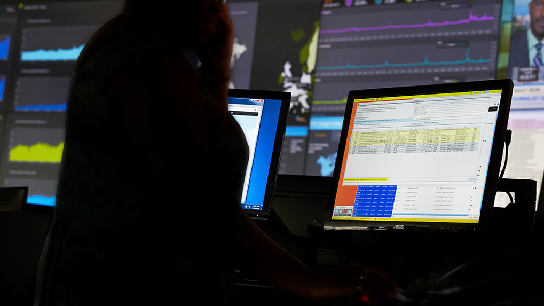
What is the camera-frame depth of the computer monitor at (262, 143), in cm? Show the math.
Edge pixels: (261, 90), (252, 219)
True span across the view ≈ 29.1 cm
Apparent span = sqrt((261 - 252)^2 + (219 - 90)^2) = 129 px
Focal length ≈ 1360 px
Depth = focal length * true span / apparent span = 1360 * 29.1 / 129 = 306.8 cm
